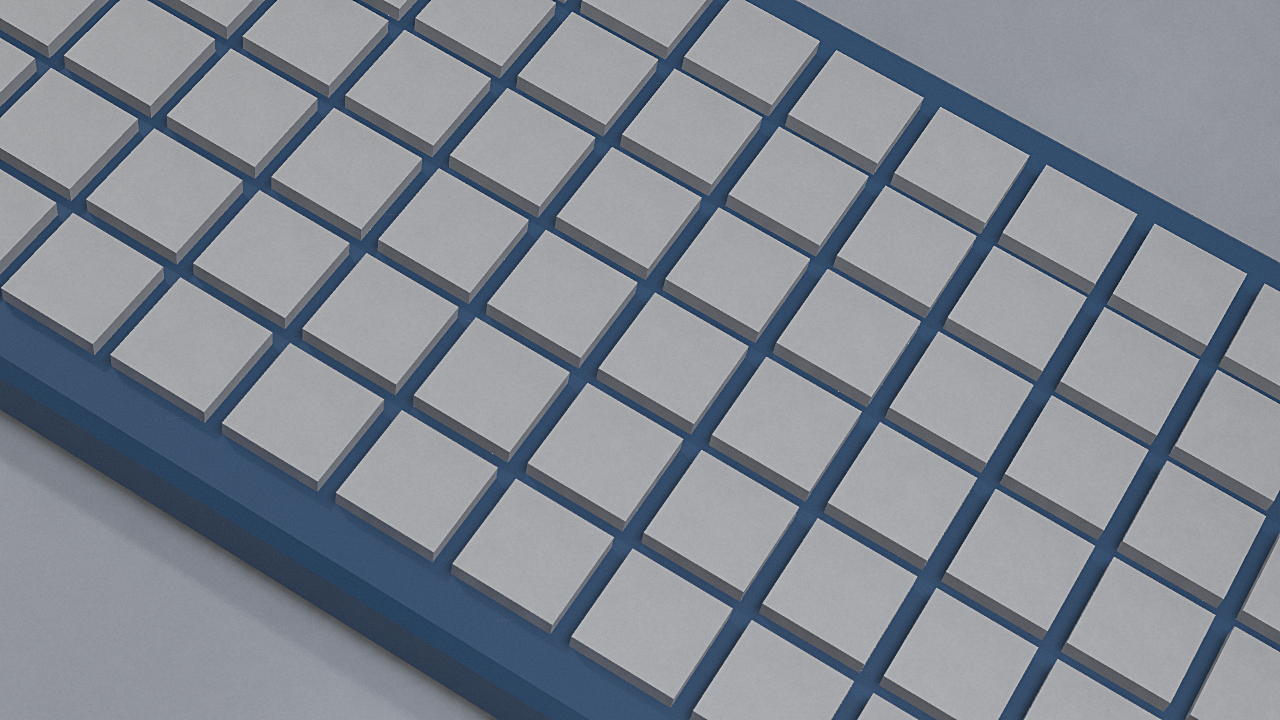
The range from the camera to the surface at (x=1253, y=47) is 405 mm.
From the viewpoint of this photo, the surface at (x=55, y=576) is 324 mm away.
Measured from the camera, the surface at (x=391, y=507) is 317 mm away.
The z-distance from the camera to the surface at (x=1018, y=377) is 342 mm.
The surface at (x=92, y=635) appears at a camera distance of 320 mm.
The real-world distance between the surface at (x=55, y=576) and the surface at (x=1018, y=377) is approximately 141 mm.
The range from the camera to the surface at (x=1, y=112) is 347 mm.
